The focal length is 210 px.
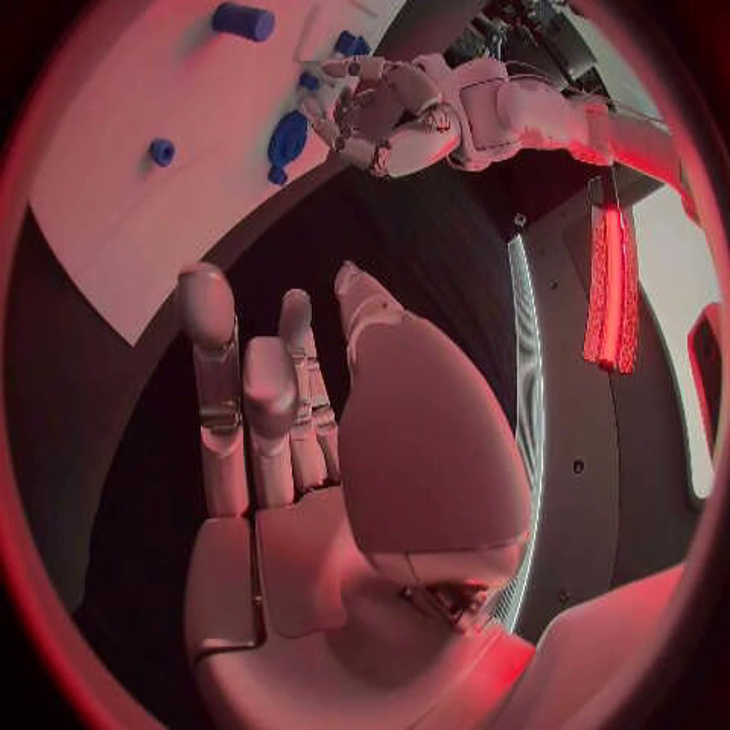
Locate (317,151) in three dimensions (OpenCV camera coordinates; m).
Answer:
(-0.074, -0.298, 0.277)

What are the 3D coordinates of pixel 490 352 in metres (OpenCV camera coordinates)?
(0.969, -0.078, 1.331)

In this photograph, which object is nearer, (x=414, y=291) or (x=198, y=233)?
(x=198, y=233)

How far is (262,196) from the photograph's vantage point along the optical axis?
23.4 cm

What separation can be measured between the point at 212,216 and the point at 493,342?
171.2 cm

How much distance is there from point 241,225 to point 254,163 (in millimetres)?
93

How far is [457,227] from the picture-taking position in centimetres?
140.3

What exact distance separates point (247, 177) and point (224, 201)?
0.118 ft

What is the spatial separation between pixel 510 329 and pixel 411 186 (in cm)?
141.2

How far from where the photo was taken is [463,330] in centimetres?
116.0

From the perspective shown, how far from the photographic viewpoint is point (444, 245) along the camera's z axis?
48.45 inches

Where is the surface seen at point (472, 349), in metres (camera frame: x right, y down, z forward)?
(0.718, -0.083, 1.187)

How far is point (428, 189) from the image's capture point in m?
1.288

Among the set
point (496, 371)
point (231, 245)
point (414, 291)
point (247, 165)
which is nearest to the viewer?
point (247, 165)

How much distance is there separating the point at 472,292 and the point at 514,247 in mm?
1770

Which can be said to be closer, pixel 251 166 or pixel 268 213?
pixel 251 166

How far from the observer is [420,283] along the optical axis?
3.345 ft

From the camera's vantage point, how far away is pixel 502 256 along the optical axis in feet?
6.510

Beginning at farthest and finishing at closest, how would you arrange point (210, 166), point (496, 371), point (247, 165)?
point (496, 371), point (247, 165), point (210, 166)

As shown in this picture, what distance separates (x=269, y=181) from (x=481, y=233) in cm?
218.8

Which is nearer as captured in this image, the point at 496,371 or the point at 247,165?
the point at 247,165

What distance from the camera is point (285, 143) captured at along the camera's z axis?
180 millimetres

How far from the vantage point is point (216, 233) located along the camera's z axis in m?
0.193
